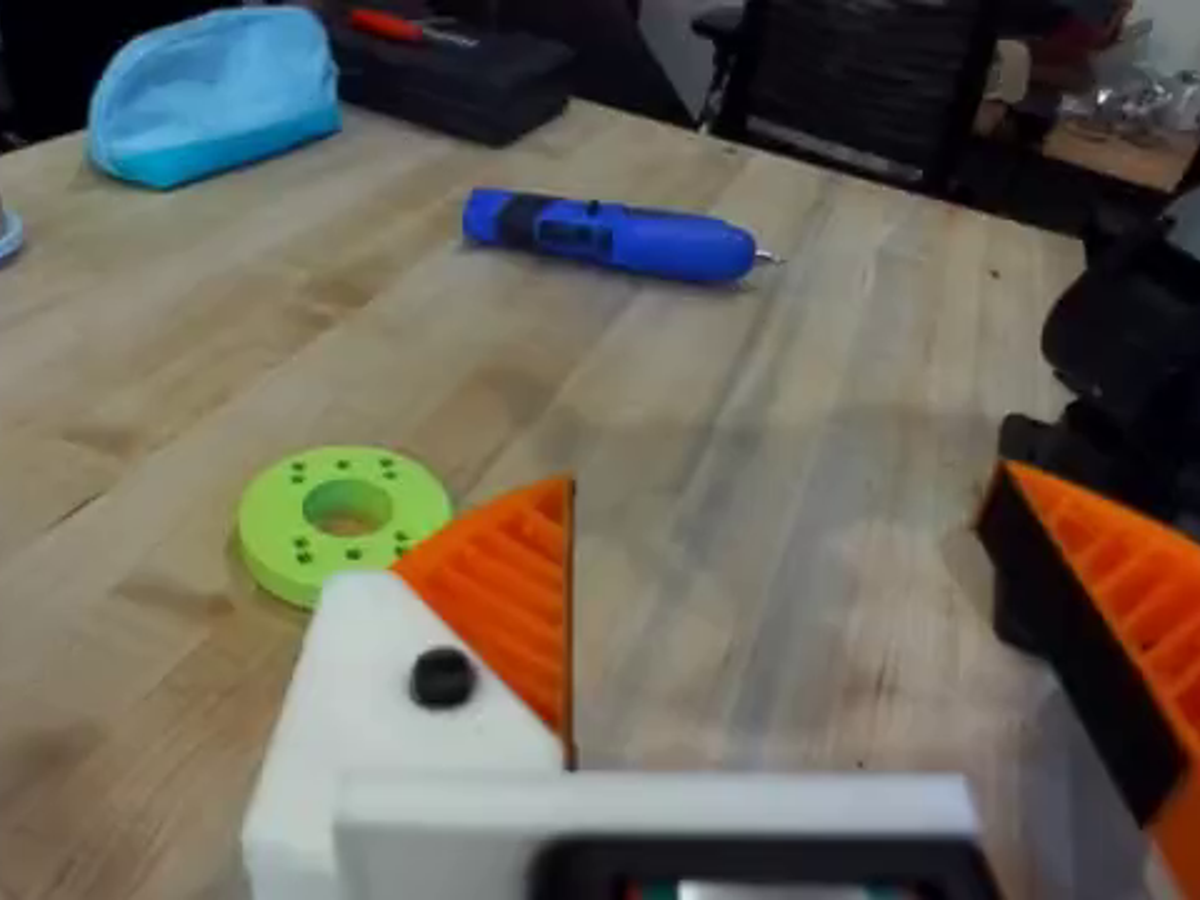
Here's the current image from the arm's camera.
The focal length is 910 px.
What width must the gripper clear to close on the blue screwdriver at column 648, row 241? Probably around 0.042 metres.
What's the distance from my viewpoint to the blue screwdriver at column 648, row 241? Depth: 0.616 metres.
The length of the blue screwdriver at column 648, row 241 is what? I'd say 0.238 metres.
